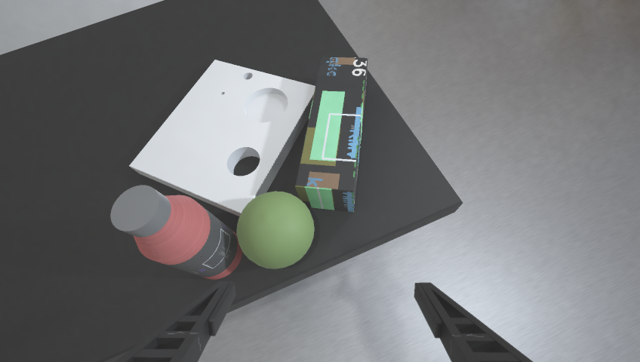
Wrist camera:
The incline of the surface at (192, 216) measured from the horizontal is 64°.
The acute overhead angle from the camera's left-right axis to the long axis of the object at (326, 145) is 82°.
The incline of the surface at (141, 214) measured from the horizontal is 0°.
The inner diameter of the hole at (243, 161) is 3.6 centimeters.
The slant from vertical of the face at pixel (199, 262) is 0°.
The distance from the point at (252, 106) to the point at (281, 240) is 19.7 centimeters.
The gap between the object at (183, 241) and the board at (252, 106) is 1.6 centimeters.
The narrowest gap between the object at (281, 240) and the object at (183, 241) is 0.8 centimeters.
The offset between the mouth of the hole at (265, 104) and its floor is 1.0 centimeters.
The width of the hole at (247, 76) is 1.2 centimeters.
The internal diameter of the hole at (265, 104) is 5.3 centimeters.
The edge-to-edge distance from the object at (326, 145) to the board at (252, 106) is 0.4 centimeters.
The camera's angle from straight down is 27°.
